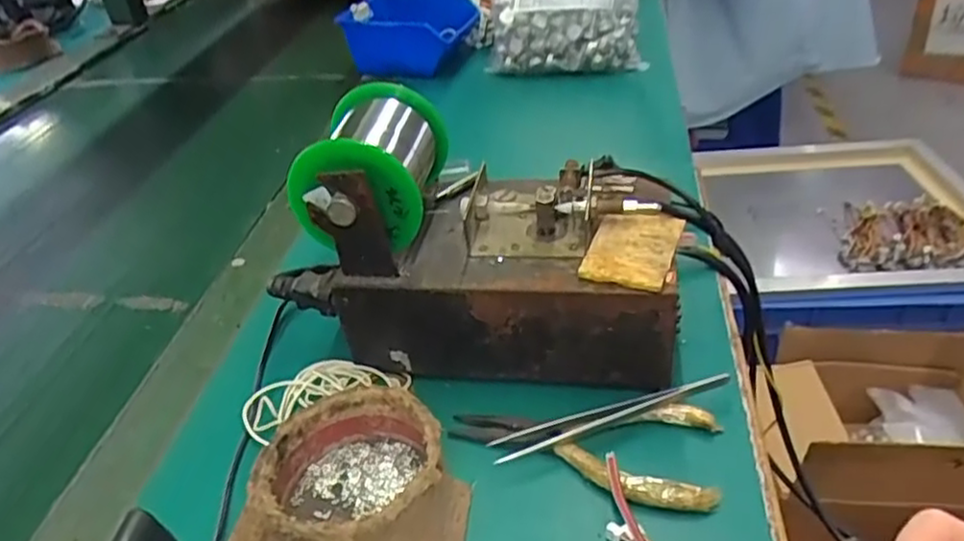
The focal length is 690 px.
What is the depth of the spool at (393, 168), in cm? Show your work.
Edges: (393, 82), (393, 252)
Real size across the line of sight ≈ 9.3 cm
Size in the image = 252 - 82 = 170 px
Depth = focal length × real size / size in the image = 690 × 9.3 / 170 = 37.7 cm
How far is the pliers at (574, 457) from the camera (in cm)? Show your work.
Edges: (448, 431), (722, 431)
Real size across the line of sight ≈ 13.7 cm
Size in the image = 722 - 448 = 274 px
Depth = focal length × real size / size in the image = 690 × 13.7 / 274 = 34.5 cm
